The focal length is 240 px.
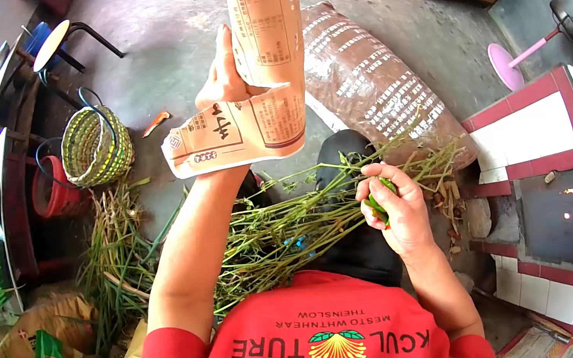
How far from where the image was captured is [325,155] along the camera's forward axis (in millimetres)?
460

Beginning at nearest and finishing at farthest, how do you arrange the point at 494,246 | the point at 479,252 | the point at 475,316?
the point at 475,316 < the point at 494,246 < the point at 479,252

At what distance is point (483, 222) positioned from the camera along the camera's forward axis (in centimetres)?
73.6

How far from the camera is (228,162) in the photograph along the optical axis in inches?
9.61

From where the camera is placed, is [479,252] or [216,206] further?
[479,252]

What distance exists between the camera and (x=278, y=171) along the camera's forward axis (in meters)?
0.87

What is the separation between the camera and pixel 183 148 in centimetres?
23.0

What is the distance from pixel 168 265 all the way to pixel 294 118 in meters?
0.21

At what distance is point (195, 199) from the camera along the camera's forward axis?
0.818 ft

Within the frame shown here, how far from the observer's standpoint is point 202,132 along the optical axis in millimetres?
224

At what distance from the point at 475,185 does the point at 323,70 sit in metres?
0.74

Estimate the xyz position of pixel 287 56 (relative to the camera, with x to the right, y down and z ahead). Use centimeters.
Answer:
(0.0, -8.8, 15.5)

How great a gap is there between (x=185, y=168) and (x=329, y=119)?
1.926 feet

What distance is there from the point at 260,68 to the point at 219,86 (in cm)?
5.5

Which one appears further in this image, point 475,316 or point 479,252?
point 479,252

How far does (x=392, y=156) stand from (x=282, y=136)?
1.801ft

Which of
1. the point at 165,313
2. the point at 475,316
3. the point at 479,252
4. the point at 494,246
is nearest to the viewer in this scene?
the point at 165,313

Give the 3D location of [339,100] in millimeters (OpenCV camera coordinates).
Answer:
(155, -234, 664)

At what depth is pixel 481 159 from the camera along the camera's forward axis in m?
0.65

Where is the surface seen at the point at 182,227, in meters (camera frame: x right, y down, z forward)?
(-0.116, 0.053, 0.242)

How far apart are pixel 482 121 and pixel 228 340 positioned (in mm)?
954

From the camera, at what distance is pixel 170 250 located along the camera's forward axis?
0.778ft
